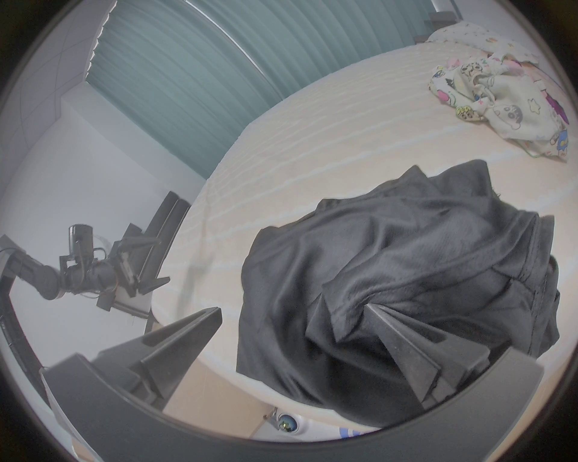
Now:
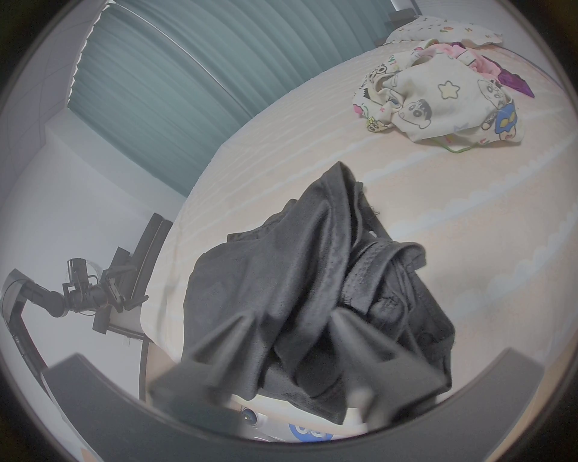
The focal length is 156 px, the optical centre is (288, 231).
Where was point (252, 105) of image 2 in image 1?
[284, 87]
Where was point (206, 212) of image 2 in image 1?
[248, 184]
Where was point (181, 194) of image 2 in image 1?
[199, 174]
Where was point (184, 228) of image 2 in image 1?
[213, 202]
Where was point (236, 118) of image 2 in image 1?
[266, 99]
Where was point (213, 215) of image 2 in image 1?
[262, 185]
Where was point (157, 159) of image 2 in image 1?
[178, 136]
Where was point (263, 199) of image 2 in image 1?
[348, 166]
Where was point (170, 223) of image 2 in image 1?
[186, 203]
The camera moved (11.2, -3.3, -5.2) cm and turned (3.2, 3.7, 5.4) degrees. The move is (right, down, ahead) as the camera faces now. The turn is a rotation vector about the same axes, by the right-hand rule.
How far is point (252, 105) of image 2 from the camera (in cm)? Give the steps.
Same point in image 1: (284, 87)
Lens distortion: too large to triangulate
Estimated depth ≈ 119.8 cm
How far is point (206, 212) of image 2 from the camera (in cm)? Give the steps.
Same point in image 1: (248, 184)
Lens distortion: too large to triangulate
Estimated depth ≈ 44.8 cm
